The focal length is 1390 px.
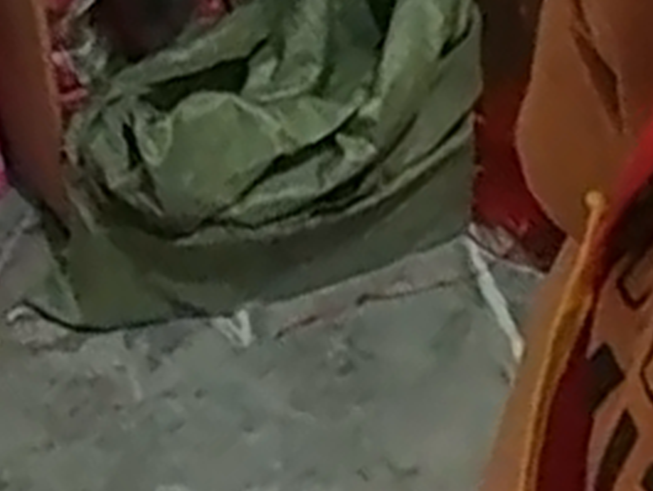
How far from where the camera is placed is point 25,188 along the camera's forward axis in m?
2.245

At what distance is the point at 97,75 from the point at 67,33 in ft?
0.436

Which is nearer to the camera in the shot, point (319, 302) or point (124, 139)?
point (124, 139)

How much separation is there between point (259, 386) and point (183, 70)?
1.458ft

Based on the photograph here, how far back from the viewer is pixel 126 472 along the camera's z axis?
5.864ft

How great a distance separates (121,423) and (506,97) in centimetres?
77.0

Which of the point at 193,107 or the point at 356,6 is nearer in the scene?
the point at 193,107

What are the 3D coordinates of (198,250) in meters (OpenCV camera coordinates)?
(-0.165, 0.006, 1.782)

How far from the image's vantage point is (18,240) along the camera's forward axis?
2.138 m

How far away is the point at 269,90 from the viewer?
1.957m

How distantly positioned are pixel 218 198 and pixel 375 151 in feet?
0.718

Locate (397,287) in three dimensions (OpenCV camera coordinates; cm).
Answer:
(10.2, 5.9, 199.7)

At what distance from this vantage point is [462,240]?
205.7 cm

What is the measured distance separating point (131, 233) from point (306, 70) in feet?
1.275

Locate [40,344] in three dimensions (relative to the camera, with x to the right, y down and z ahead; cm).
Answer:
(-40.2, 13.8, 194.8)

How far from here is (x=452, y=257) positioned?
6.653 feet

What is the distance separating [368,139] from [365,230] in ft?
0.663

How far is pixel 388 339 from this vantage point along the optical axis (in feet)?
6.348

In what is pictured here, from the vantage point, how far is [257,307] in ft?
6.429

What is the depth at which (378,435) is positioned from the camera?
5.935 ft
